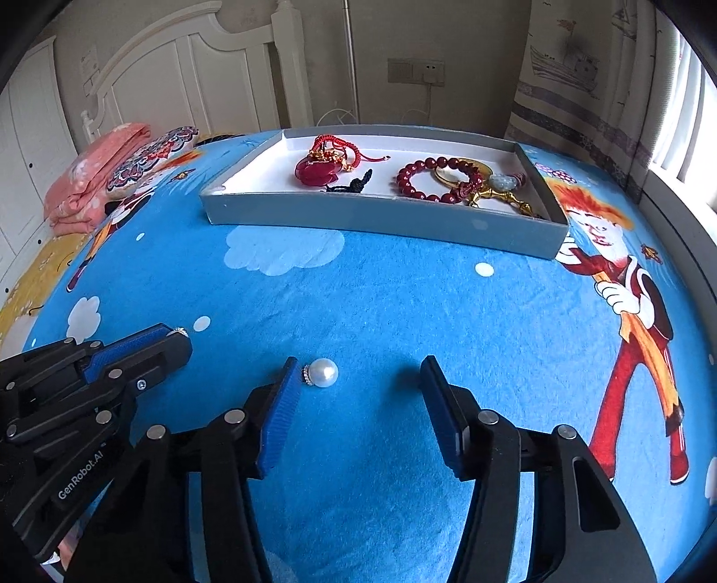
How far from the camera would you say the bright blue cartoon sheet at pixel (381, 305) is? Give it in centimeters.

Close to 15.3 cm.

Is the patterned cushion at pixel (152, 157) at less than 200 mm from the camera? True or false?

False.

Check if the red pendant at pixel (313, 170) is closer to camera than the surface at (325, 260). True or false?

False.

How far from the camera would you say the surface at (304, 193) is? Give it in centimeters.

It's about 17.6 cm away.

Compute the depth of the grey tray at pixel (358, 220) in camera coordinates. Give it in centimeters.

About 18.5 cm from the camera.

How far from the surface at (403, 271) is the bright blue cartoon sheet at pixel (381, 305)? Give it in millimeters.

Estimated: 28 mm.

